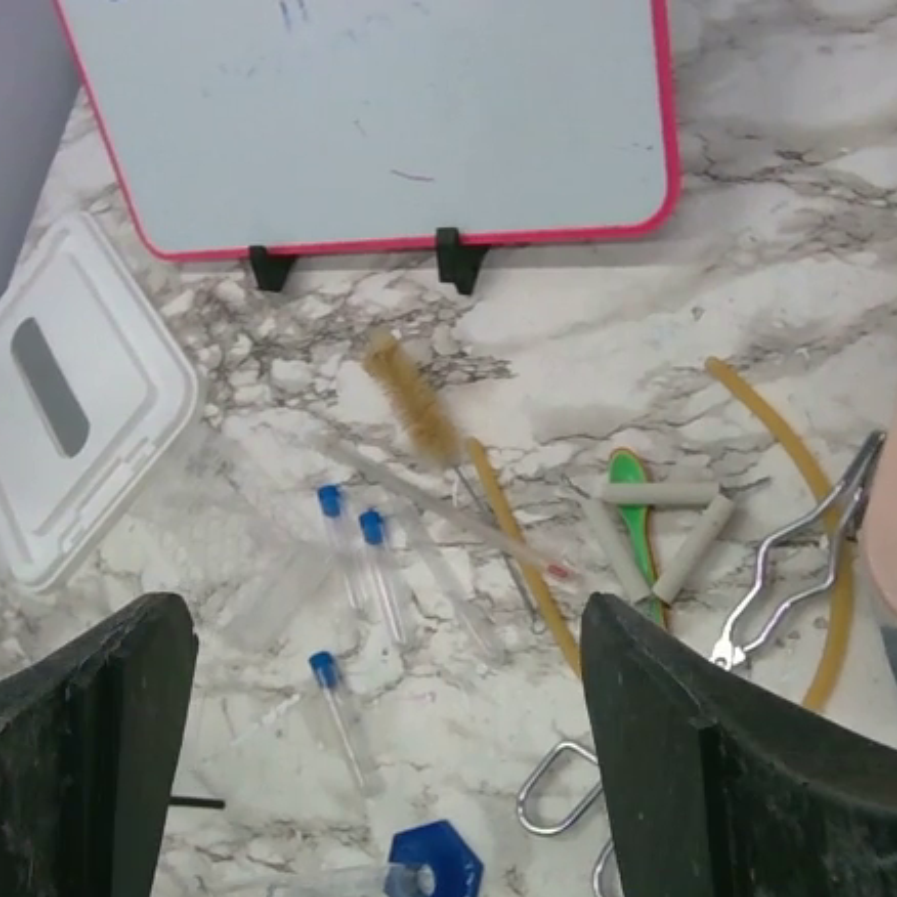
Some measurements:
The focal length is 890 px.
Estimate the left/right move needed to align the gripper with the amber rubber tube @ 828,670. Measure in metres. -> right by 0.180 metres
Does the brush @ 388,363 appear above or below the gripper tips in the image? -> above
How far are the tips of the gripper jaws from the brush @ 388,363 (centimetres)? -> 39.0 centimetres
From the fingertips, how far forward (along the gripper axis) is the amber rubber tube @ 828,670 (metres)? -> 0.102 metres
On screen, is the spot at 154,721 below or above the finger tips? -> below
